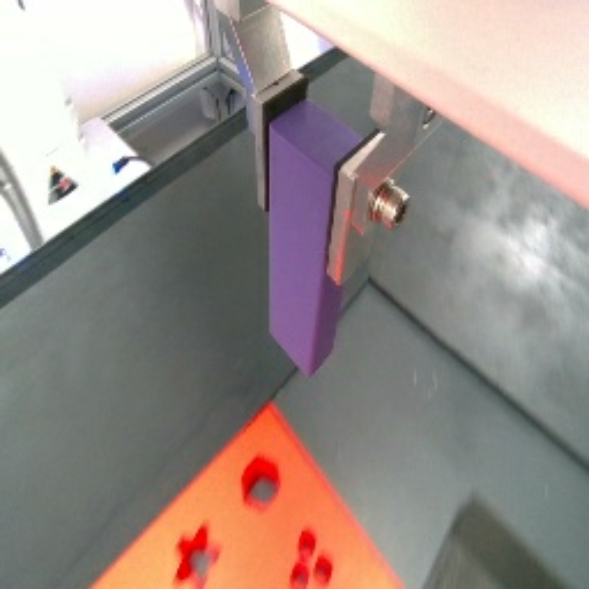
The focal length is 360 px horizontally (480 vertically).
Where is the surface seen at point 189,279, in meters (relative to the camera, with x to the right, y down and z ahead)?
(-0.099, -0.013, 0.365)

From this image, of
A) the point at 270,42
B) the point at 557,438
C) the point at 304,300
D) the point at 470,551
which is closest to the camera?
the point at 270,42

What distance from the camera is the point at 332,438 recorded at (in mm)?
403

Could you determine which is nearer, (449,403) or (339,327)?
(449,403)

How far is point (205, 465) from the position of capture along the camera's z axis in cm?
37.5

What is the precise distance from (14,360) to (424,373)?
1.373ft

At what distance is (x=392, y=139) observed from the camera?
0.336 feet

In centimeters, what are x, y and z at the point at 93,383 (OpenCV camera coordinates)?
(-17.3, 5.7, 31.9)

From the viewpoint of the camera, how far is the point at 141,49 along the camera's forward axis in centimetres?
75.2

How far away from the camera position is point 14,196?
15.46 inches

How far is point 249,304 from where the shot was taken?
0.40m

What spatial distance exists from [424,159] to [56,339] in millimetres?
440

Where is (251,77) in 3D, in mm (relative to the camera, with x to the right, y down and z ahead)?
(-12, -58, 126)

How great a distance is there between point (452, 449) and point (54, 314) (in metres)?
0.41

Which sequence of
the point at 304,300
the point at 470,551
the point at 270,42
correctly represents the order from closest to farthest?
the point at 270,42 → the point at 304,300 → the point at 470,551

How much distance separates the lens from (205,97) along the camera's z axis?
0.89 m

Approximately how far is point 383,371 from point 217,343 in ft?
0.67

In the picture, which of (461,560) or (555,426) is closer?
(461,560)

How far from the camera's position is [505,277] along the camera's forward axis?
1.379 ft

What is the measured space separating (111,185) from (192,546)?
1.232ft

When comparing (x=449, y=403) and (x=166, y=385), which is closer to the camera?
(x=166, y=385)

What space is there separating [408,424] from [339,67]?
0.36 m

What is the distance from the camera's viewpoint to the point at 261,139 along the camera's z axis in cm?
13.8
